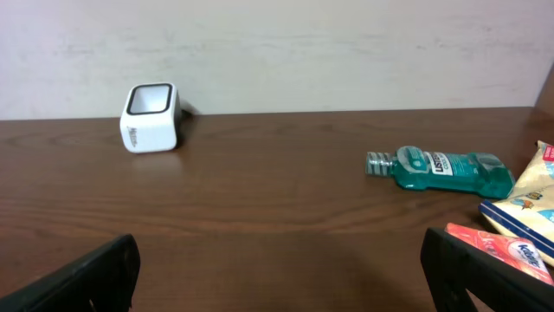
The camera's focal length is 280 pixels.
In this image, which is closer: point (536, 185) or point (506, 96)? Answer: Point (536, 185), I think.
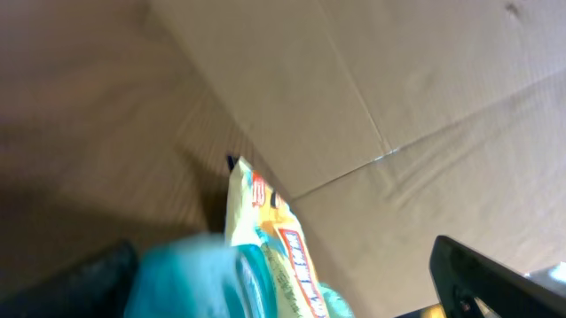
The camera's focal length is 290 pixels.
In this image, which is closer: point (297, 88) or point (21, 252)? Answer: Point (21, 252), I think.
